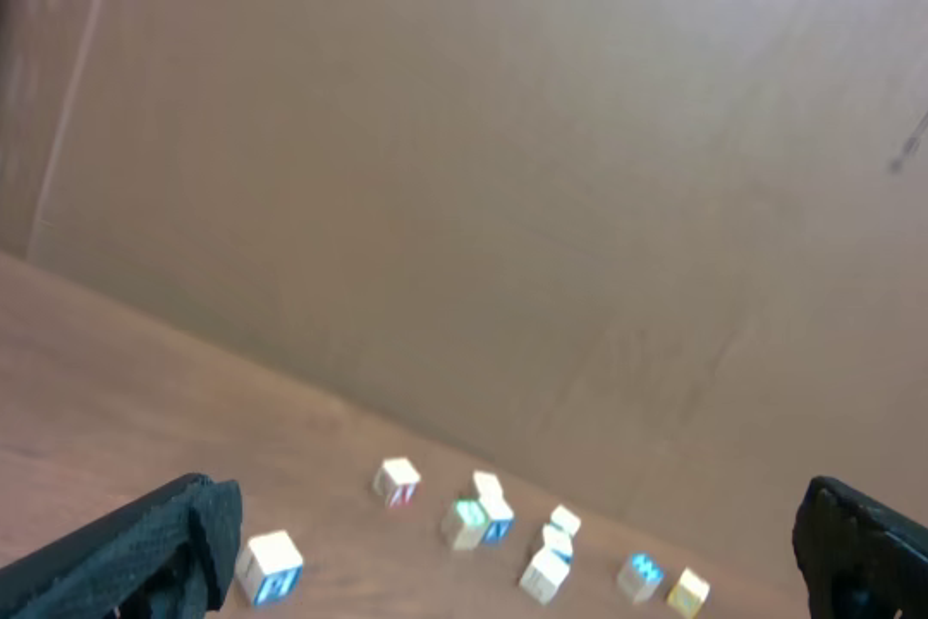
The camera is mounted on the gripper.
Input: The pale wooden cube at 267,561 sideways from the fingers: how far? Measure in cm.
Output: left by 15.5 cm
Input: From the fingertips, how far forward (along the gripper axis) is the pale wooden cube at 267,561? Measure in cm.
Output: approx. 19.1 cm
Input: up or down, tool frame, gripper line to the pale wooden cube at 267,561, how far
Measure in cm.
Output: down by 24.5 cm
